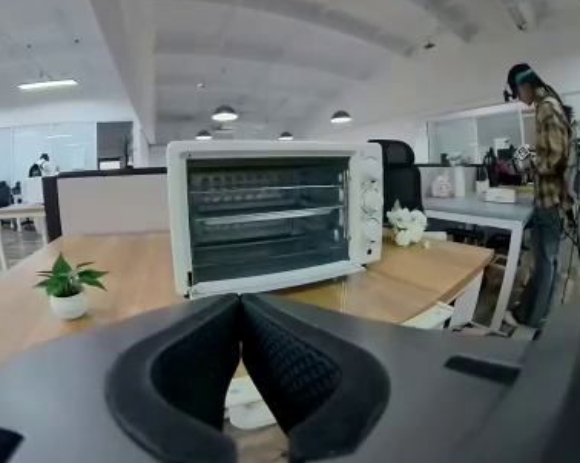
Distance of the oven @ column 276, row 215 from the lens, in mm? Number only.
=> 418
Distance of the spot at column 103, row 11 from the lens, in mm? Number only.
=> 725
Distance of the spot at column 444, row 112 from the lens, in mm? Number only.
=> 3995
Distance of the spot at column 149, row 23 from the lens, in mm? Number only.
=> 2112
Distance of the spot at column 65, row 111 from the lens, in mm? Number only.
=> 2792
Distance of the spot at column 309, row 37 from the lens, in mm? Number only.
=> 3243
